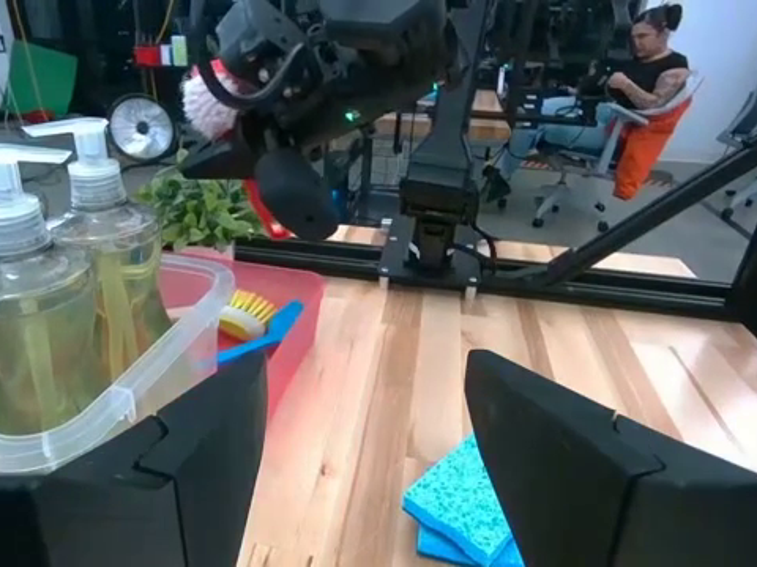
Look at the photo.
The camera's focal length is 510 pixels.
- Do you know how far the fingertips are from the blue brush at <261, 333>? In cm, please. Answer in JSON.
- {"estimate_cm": 40.8}
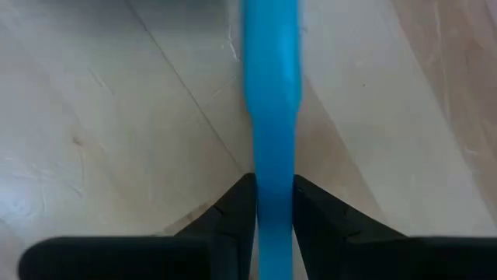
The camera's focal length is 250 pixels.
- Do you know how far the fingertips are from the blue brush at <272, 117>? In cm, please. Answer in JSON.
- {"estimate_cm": 3.4}
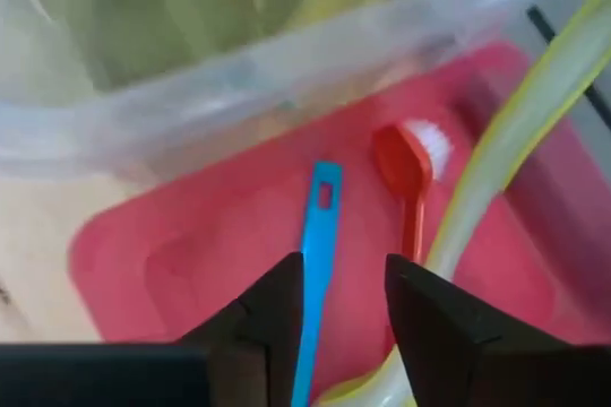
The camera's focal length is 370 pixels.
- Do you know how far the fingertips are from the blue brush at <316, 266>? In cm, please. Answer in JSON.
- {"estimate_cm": 10.0}
